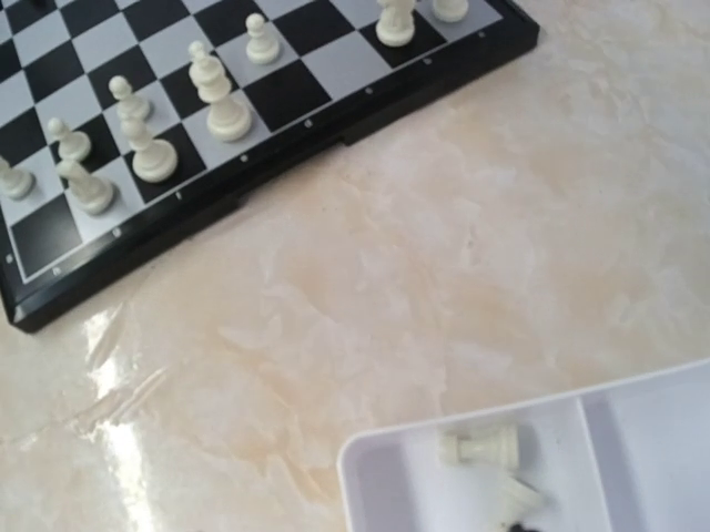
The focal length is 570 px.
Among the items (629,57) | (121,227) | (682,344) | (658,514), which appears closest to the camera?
(658,514)

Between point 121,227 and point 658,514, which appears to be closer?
point 658,514

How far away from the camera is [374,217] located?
24.2cm

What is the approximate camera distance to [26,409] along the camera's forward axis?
8.77 inches

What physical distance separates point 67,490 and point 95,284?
0.289ft

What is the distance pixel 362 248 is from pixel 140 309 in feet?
0.325

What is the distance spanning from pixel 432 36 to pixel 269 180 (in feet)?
0.343

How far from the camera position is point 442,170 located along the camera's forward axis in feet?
0.813

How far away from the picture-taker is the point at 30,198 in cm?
24.3

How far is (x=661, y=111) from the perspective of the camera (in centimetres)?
25.1

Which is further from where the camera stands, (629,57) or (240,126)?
(629,57)

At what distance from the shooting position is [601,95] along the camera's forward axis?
256 millimetres

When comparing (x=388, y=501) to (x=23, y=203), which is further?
(x=23, y=203)

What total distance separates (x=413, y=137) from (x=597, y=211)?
8.9 cm

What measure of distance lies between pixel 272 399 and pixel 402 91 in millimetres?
144

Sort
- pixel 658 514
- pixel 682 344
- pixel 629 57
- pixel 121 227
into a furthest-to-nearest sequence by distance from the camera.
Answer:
pixel 629 57
pixel 121 227
pixel 682 344
pixel 658 514

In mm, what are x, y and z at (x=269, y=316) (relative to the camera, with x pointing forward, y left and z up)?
(229, 33, -20)

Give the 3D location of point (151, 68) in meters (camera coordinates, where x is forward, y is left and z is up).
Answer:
(0.265, 0.099, 0.099)

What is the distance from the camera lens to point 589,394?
0.614ft

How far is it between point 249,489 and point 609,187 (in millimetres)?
198

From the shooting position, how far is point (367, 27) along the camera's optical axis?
0.262 metres

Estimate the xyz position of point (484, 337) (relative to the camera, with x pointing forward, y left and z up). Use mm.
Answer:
(219, -53, -28)

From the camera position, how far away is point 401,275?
0.231 metres
